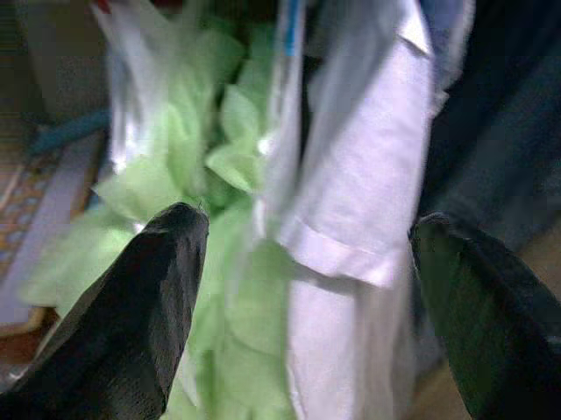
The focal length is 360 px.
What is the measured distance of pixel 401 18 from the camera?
207 mm

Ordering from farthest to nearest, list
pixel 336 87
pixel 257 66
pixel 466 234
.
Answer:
pixel 257 66
pixel 336 87
pixel 466 234

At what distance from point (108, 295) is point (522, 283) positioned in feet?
0.244

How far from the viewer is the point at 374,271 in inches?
11.33

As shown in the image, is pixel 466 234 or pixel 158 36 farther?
pixel 158 36

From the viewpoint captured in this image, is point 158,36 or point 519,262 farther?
point 158,36

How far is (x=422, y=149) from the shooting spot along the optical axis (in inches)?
9.72

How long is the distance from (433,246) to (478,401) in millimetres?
35

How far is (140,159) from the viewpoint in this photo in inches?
11.46

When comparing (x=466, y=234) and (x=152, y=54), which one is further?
(x=152, y=54)

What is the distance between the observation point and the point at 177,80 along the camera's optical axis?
0.298 metres

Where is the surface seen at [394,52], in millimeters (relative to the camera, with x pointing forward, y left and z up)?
(208, -67, 90)

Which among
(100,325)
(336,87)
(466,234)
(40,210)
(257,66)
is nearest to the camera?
(100,325)

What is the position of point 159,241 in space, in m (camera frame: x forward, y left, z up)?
(0.073, 0.025, -0.007)

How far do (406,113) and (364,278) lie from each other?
13.2 cm

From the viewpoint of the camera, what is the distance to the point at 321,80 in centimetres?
27.5

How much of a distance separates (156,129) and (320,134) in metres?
0.135

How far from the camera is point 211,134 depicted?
0.320 meters

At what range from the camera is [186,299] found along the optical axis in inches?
3.26

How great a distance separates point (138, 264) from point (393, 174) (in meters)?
0.207

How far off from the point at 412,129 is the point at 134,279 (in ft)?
0.695

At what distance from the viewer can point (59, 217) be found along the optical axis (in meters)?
0.554

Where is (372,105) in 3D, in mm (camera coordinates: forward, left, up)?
(220, -57, 63)
